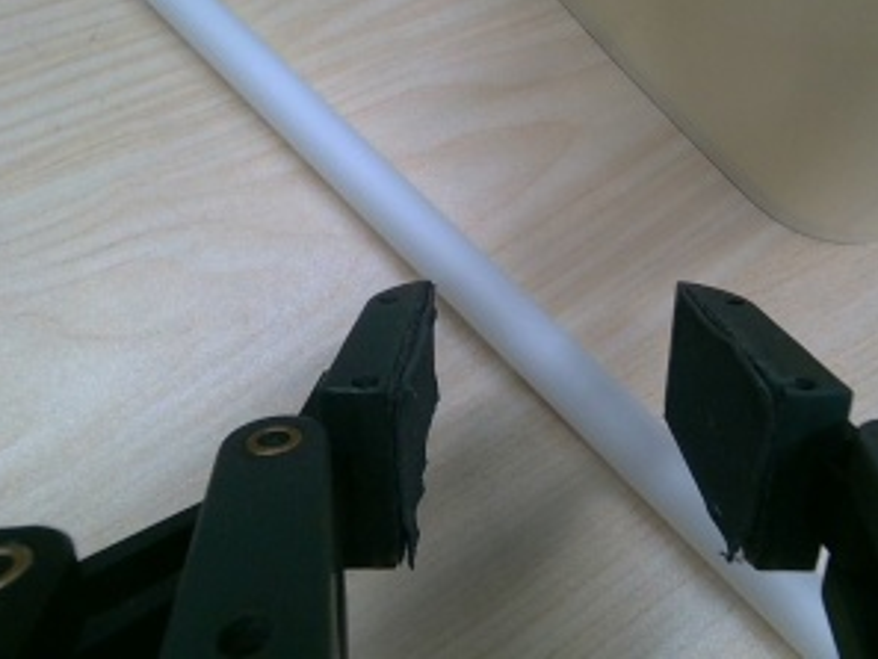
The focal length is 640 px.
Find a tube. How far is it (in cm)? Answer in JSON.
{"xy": [465, 267], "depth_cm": 12.9}
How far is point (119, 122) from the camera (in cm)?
14.4
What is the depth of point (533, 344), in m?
0.12
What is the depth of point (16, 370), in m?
0.12
